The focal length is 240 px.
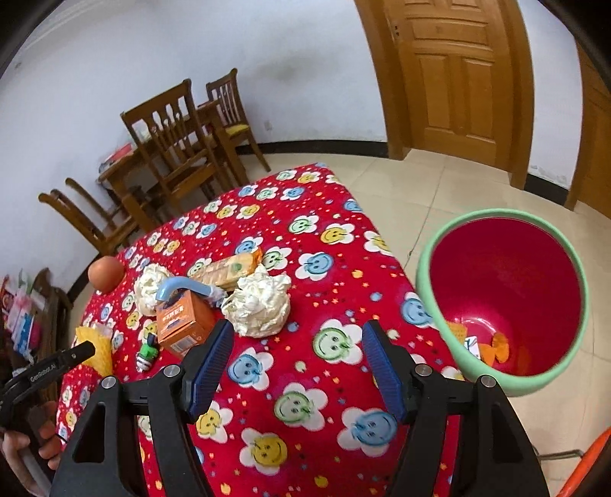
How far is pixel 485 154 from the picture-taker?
1.112 m

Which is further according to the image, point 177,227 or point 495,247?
point 177,227

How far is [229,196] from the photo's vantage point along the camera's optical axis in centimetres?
41.1

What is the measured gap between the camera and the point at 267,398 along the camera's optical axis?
6.14 inches

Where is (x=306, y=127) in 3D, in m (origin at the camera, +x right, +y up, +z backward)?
(0.047, 1.103, -1.711)

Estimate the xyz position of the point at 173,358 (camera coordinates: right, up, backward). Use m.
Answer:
(-0.130, -0.098, -0.202)

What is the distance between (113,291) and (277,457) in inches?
15.79

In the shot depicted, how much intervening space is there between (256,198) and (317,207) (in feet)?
0.399

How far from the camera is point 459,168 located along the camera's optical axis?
3.955 ft

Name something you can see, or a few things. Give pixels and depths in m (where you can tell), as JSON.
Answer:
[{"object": "bin", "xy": [503, 298]}, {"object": "table", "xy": [336, 344], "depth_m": 0.172}, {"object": "wooden door", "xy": [451, 77]}]

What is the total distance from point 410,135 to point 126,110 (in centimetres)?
261.7

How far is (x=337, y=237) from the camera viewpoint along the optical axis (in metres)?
0.251

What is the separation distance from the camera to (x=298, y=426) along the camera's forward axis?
135 mm

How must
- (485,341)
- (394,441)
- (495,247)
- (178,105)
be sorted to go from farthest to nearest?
(178,105) > (485,341) > (495,247) > (394,441)

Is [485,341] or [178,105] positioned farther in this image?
[178,105]

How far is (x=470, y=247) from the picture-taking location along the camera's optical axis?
28.4 cm

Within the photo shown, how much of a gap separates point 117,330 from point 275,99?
2.014 metres

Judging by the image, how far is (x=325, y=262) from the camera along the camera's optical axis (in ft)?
0.762
